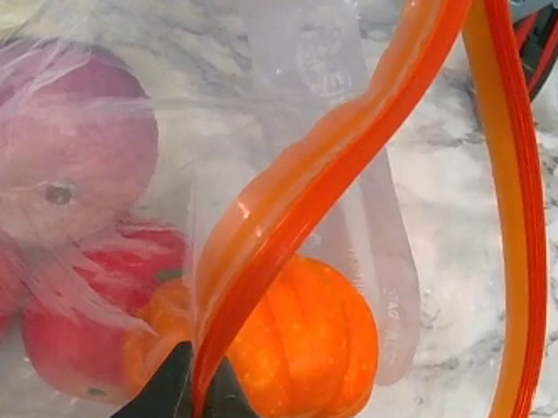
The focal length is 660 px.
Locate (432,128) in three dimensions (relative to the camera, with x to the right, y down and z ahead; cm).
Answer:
(8.5, -4.4, 38.5)

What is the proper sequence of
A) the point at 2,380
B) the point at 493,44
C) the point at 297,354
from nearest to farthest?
the point at 493,44 → the point at 297,354 → the point at 2,380

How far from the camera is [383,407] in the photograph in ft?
1.150

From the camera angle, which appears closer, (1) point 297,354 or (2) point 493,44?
(2) point 493,44

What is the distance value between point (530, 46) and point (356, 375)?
269 millimetres

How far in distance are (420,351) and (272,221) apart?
10.78 inches

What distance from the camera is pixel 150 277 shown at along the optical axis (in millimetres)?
235

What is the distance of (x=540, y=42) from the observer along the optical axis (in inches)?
15.64

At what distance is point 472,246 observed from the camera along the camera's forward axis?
384 mm

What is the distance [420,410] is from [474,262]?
90 millimetres

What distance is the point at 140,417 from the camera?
0.096m

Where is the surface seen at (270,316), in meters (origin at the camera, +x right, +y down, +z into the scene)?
(-0.003, 0.031, 0.189)

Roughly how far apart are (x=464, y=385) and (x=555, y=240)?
0.105m

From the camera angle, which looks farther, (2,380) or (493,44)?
(2,380)

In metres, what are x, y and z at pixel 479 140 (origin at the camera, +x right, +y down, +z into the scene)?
(0.114, -0.038, 0.394)

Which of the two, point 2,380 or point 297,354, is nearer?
point 297,354

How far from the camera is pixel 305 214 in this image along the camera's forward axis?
0.373ft

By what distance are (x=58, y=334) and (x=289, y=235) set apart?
157 millimetres

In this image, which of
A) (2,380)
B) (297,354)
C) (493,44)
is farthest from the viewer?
(2,380)

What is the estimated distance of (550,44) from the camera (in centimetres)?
39.8

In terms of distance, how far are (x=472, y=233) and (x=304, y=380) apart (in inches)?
8.89

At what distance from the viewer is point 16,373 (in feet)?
0.859

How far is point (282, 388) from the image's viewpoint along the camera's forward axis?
18.4 centimetres
